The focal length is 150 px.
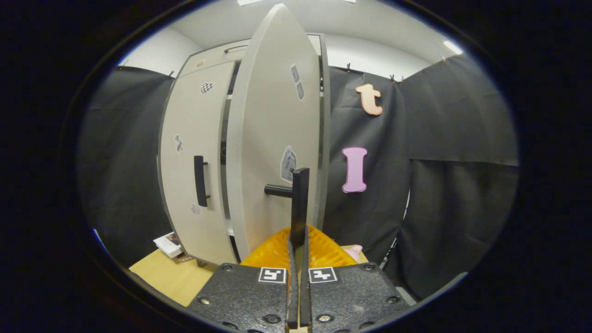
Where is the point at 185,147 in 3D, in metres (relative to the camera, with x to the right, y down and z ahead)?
(-0.318, -0.074, 0.332)

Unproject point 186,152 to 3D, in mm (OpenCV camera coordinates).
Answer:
(-313, -56, 334)

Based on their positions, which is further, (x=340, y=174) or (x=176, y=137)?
(x=340, y=174)

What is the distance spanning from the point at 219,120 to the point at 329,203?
832mm

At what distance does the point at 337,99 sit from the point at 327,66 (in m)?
0.649

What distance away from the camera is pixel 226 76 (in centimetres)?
31.4

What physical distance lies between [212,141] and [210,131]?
0.107ft

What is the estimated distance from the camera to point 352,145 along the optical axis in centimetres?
88.7

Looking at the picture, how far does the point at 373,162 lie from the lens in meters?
0.892

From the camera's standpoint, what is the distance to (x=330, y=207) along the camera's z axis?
93.4 cm

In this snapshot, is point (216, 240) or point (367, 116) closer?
point (216, 240)

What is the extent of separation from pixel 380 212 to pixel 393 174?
32.2 cm

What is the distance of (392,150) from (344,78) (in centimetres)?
69.6

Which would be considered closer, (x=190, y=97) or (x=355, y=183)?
(x=190, y=97)

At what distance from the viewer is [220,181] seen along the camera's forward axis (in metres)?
0.351

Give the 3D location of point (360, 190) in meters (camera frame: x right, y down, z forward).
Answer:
(0.411, 0.149, 0.896)

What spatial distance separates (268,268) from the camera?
6.2 centimetres

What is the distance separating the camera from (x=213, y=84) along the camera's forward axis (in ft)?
1.038

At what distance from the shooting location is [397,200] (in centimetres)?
89.9

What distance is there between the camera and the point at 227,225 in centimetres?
37.9

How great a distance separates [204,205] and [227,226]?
0.114 m
